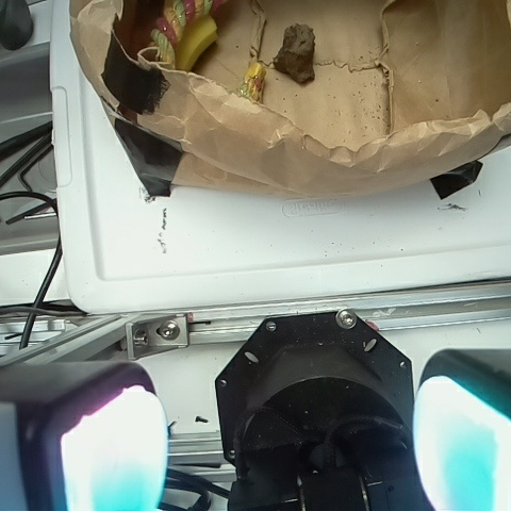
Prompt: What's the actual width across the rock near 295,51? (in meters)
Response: roughly 0.028 m

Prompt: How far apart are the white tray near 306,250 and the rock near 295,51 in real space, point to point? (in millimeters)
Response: roughly 148 mm

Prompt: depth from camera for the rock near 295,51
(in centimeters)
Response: roughly 25.2 cm

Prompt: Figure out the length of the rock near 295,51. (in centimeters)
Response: roughly 3.9 cm

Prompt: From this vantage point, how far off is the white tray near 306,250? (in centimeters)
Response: roughly 27.4 cm

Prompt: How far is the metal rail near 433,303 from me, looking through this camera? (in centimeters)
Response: roughly 26.9 cm

